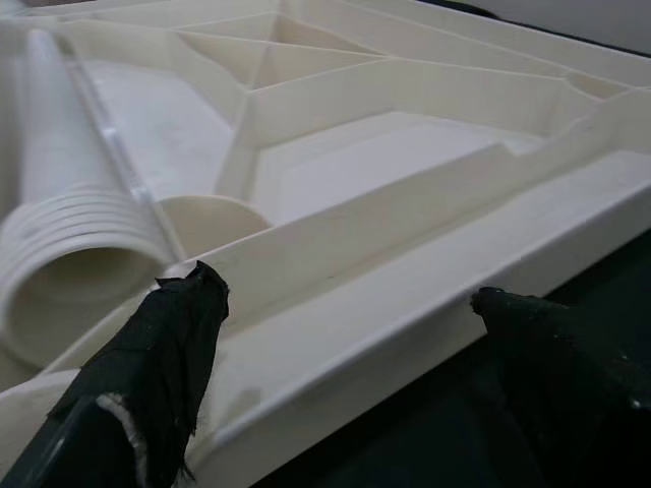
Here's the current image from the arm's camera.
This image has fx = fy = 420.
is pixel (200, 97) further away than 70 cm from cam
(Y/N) N
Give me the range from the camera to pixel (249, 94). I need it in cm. From the viewpoint of this photo, pixel (249, 94) is 23.2 cm away.
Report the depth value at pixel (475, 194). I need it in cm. The estimated depth of pixel (475, 194) from the camera is 17.7 cm.
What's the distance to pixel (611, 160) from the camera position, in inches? Relative to the camera, pixel (611, 160) sits at a depth of 8.3 in.
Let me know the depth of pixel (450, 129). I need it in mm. The camera is separated from pixel (450, 129) by 257 mm.
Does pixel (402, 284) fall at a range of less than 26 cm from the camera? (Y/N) Y
